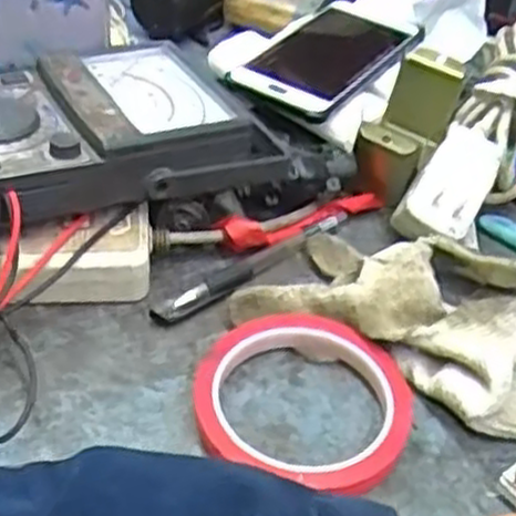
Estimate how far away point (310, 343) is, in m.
0.390
